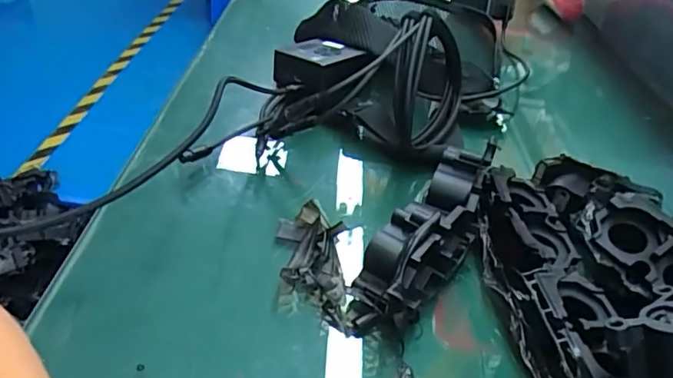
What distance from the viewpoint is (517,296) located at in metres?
0.394

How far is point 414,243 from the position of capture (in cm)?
36.8

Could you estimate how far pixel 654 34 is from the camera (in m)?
0.844

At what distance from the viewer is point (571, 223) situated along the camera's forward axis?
0.435 m

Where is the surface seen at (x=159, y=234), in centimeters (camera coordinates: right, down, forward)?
(-13.3, 3.4, 41.8)

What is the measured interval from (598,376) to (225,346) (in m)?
0.218

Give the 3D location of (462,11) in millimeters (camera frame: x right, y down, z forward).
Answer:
(171, -241, 756)

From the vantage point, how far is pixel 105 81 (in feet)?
6.567

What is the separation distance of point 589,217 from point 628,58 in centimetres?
56.3

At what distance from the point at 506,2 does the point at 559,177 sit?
43.8 centimetres

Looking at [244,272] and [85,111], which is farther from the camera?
[85,111]

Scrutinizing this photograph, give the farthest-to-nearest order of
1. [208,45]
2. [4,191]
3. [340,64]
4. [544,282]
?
1. [4,191]
2. [208,45]
3. [340,64]
4. [544,282]

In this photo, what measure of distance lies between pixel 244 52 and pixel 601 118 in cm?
70.1

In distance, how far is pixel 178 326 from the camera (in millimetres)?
360

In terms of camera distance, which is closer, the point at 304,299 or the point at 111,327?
the point at 111,327

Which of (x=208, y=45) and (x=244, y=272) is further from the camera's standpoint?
(x=208, y=45)

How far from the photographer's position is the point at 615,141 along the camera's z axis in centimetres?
102.8

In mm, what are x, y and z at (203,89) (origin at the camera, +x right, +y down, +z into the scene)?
(-148, -110, 616)

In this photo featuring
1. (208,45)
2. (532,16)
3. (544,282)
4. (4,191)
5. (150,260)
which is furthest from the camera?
(532,16)

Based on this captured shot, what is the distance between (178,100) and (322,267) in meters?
0.292

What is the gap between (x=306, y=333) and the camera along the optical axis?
1.222ft

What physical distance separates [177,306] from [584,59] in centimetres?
89.7

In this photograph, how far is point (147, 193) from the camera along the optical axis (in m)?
0.456
